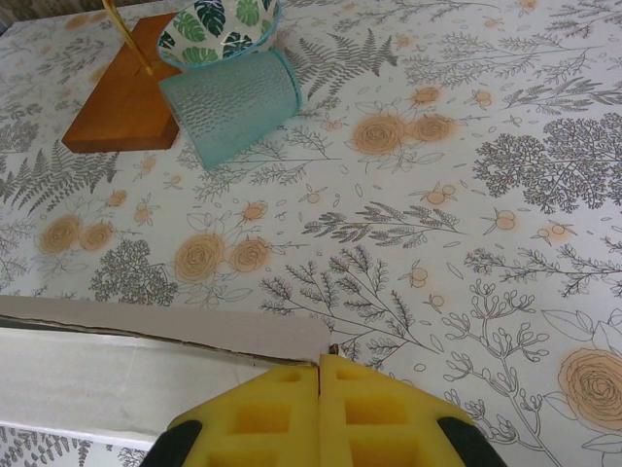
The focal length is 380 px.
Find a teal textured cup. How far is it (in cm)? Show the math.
Position in the image: (225, 104)
Opposite edges: (217, 62), (257, 139)
Size in pixels = sqrt((257 - 217)**2 + (139 - 62)**2) = 87 px
Real size ~ 6.5 cm
Distance = focal length * real size / size in pixels = 380 * 6.5 / 87 = 28.4 cm
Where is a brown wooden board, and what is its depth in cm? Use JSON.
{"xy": [126, 116], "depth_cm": 37.5}
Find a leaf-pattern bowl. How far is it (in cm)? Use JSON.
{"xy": [210, 31], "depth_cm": 39.6}
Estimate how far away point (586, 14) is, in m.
0.33
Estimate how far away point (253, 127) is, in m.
0.30
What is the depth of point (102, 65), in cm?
47.8
